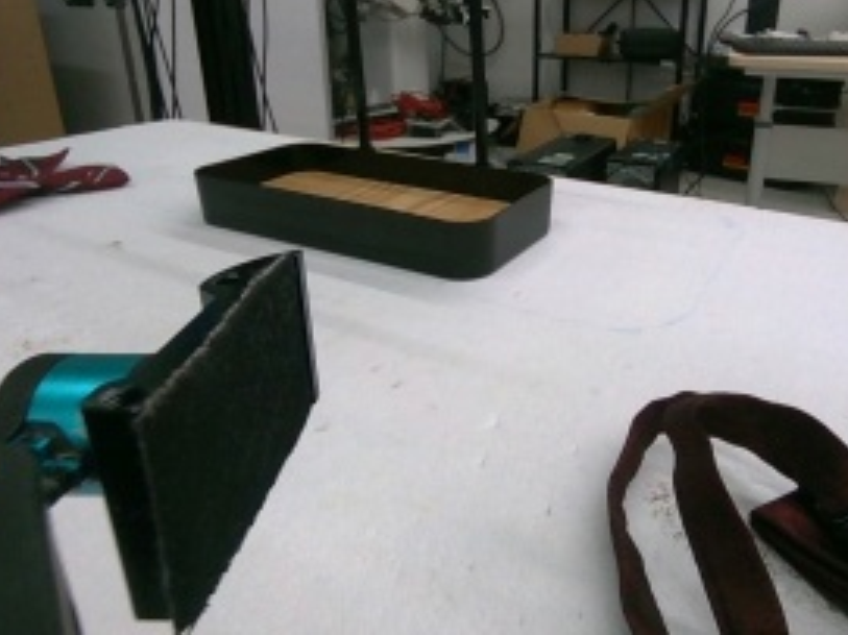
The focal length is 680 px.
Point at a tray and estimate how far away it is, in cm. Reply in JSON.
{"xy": [373, 239], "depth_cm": 34.4}
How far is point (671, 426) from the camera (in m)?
0.158
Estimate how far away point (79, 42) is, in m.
2.126
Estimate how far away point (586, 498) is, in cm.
19.0
